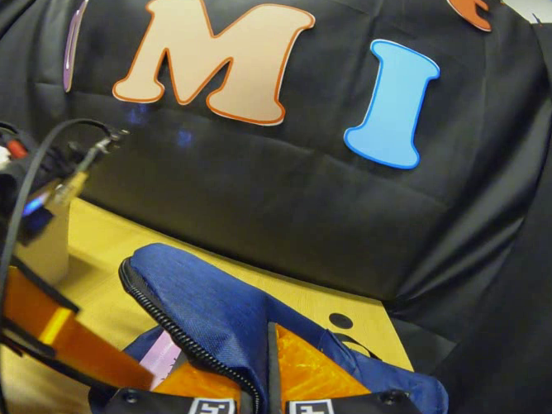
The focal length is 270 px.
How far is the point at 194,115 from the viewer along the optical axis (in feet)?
1.607

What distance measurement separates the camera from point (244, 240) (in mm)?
565

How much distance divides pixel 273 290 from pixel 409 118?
19.23 inches

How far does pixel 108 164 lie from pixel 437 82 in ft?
2.566

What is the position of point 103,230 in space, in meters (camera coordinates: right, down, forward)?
(-0.393, 0.060, 0.513)

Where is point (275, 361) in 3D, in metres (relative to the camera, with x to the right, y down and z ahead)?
(0.001, 0.075, 0.096)

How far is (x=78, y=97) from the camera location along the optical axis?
18.60 inches

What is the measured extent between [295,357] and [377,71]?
0.553m

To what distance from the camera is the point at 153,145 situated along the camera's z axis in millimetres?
514

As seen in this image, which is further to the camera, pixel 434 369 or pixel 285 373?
pixel 434 369

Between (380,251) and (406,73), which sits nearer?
(406,73)

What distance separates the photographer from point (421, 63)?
0.429m

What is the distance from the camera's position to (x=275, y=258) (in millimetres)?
574

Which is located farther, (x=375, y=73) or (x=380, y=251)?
(x=380, y=251)

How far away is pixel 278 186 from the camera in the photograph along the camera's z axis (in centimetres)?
52.5

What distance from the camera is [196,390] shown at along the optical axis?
72mm

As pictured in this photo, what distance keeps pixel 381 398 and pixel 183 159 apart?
1.788 ft
